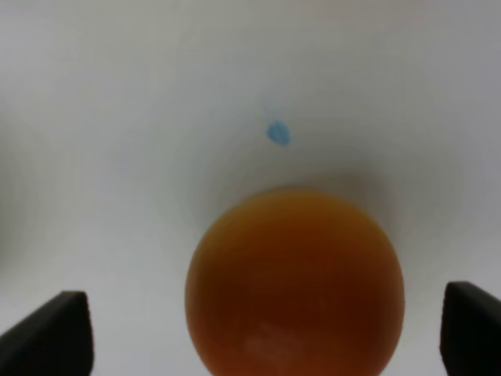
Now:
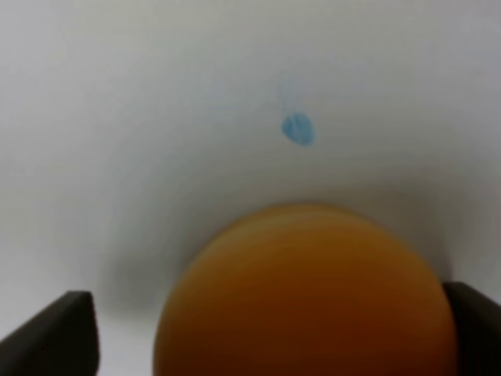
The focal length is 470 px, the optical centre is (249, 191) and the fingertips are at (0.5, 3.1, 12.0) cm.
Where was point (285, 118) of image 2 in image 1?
[270, 127]
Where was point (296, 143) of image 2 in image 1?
[278, 145]
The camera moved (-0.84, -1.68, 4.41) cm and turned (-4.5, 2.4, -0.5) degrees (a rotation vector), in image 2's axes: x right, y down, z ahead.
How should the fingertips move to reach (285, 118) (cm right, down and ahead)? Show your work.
Match in image 1: (270, 127)
Lens distortion: small
Without the rotation = (270, 127) rotated by (4.5, -2.4, 0.5) degrees = (251, 89)
Parallax in x = 251 − 285 = -34 px
Pixels from centre = 251 − 249 = 2 px
Depth = (focal length × move right − pixels from centre × move ahead) / parallax = (470 × (-0.84) − 2 × 4.41) / (-34) = (-394.8 − 8.82) / (-34) = -403.62 / (-34) = 11.9 cm
Right of the camera = (x − centre x) × depth / focal length = (285 − 249) × 11.9 / 470 = 0.9 cm
Down from the camera = (y − centre y) × depth / focal length = (118 − 191) × 11.9 / 470 = -1.8 cm
Offset = (right, down, depth) − fingertips = (0.9, -1.8, 11.9) − (0.5, 3.1, 12.0) = (0.4, -4.9, -0.1) cm
Would the fingertips close on that exact spot? no
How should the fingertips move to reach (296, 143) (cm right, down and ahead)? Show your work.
Match in image 1: (278, 145)
Lens distortion: small
Without the rotation = (278, 145) rotated by (4.5, -2.4, 0.5) degrees = (259, 108)
Parallax in x = 259 − 296 = -37 px
Pixels from centre = 259 − 249 = 10 px
Depth = (focal length × move right − pixels from centre × move ahead) / parallax = (470 × (-0.84) − 10 × 4.41) / (-37) = (-394.8 − 44.1) / (-37) = -438.9 / (-37) = 11.9 cm
Right of the camera = (x − centre x) × depth / focal length = (296 − 249) × 11.9 / 470 = 1.2 cm
Down from the camera = (y − centre y) × depth / focal length = (143 − 191) × 11.9 / 470 = -1.2 cm
Offset = (right, down, depth) − fingertips = (1.2, -1.2, 11.9) − (0.5, 3.1, 12.0) = (0.7, -4.3, -0.1) cm
Would the fingertips close on that exact spot? no
